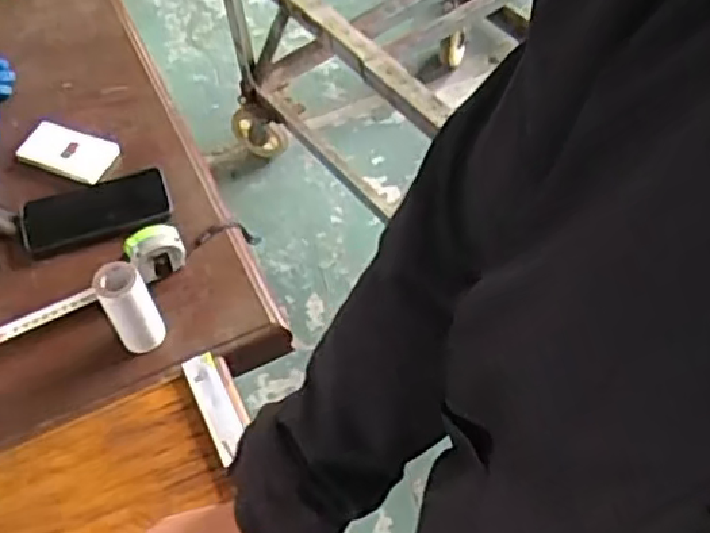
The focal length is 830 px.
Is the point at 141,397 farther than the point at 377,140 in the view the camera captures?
No

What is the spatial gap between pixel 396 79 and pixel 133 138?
483 millimetres

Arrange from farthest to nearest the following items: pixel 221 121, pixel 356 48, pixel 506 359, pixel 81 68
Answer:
pixel 221 121 > pixel 356 48 > pixel 81 68 > pixel 506 359

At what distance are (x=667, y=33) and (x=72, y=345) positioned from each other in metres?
0.70

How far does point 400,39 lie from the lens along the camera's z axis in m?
1.36

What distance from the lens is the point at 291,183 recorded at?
6.269 ft

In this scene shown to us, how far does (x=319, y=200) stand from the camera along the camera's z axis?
188.3cm

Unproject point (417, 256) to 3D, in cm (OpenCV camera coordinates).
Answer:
(3.6, -0.6, 47.8)

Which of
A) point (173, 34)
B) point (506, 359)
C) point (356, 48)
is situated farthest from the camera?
point (173, 34)

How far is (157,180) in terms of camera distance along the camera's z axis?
3.105ft

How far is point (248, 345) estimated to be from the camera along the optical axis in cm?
83.0

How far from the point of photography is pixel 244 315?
2.750 feet

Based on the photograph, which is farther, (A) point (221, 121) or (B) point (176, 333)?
(A) point (221, 121)

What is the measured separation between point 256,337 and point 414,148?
1253 millimetres

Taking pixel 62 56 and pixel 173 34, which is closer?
pixel 62 56

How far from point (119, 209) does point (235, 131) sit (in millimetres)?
1002

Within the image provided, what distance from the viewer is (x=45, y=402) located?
0.82m

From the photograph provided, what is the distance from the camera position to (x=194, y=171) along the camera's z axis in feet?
3.07

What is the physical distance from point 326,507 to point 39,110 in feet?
2.29

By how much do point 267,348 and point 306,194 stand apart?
106.8 cm

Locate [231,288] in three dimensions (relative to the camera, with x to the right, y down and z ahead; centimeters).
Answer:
(-12.7, 2.3, 86.5)

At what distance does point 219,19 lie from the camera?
2.26 meters

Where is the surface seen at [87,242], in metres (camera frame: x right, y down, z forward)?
(-0.285, -0.025, 0.896)
